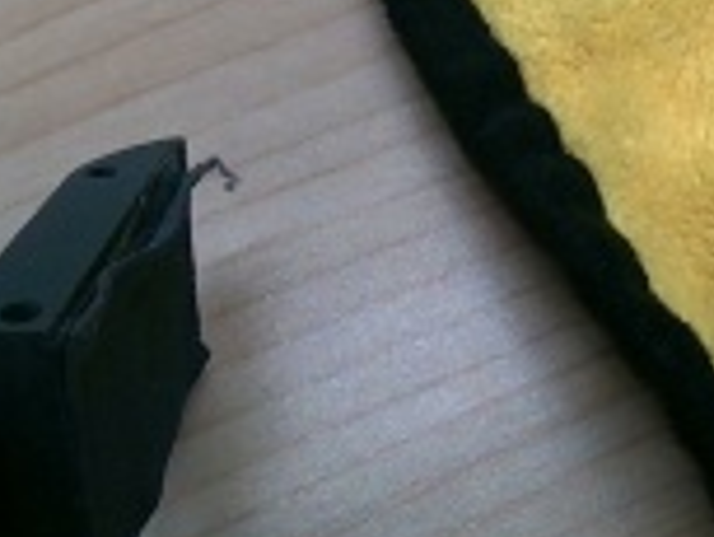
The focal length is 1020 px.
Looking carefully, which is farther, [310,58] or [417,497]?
[310,58]

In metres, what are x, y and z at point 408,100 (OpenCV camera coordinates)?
(0.006, -0.020, 0.121)

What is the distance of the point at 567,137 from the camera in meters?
0.12

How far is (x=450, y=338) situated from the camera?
109mm

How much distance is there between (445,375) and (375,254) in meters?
0.02

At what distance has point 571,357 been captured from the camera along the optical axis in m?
0.11

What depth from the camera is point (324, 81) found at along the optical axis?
12.2cm

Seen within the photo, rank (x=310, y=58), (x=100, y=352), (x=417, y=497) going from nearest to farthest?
1. (x=100, y=352)
2. (x=417, y=497)
3. (x=310, y=58)

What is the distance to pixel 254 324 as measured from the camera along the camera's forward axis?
0.11 metres

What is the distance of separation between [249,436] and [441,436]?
20mm

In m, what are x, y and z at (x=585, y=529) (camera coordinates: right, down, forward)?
(0.023, 0.026, 0.101)

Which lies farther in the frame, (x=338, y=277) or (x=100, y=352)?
(x=338, y=277)

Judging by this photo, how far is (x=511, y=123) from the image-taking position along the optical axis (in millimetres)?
116

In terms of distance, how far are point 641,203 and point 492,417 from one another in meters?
0.03

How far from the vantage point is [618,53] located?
11.9cm

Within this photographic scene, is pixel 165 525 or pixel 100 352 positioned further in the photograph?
pixel 165 525

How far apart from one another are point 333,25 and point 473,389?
0.05m

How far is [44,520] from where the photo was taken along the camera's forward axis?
0.07 metres

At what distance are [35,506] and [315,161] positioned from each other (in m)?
0.06

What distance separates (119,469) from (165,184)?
0.03 metres

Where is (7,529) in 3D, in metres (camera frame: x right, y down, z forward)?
(-0.024, 0.018, 0.071)

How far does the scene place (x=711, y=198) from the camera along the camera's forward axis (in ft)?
0.37

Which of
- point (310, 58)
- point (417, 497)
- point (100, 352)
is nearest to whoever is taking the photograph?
point (100, 352)
